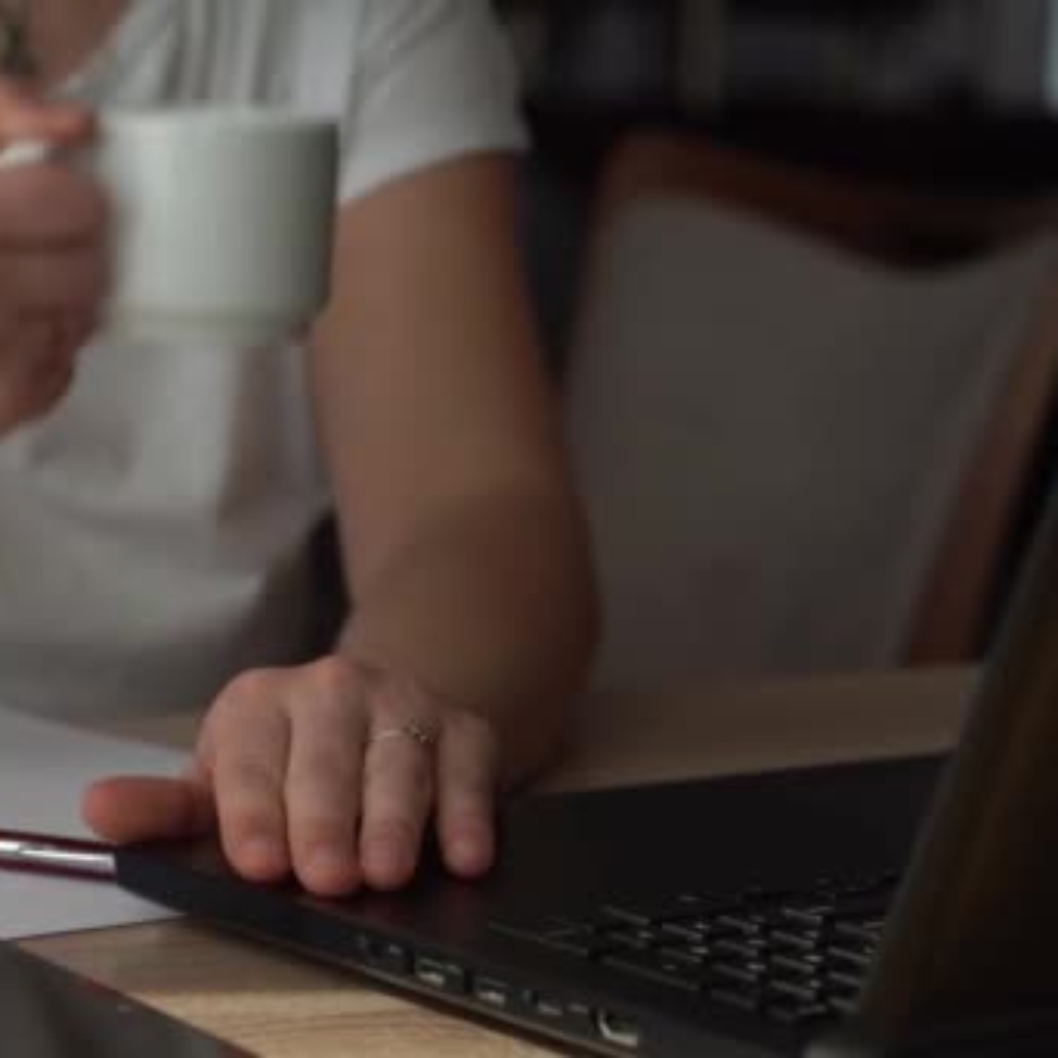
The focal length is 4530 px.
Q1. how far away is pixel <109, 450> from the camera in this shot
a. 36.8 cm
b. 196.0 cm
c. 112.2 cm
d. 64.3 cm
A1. b.

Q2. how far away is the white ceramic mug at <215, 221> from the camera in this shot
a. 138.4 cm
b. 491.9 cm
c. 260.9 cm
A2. a.

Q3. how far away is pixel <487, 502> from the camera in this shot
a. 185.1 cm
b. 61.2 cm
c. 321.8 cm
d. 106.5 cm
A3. a.

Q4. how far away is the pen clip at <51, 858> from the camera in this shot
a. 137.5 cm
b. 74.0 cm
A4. a.

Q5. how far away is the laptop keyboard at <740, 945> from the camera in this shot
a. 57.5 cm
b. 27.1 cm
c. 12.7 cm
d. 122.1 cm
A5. d.

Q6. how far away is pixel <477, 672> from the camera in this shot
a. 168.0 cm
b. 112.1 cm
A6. a.

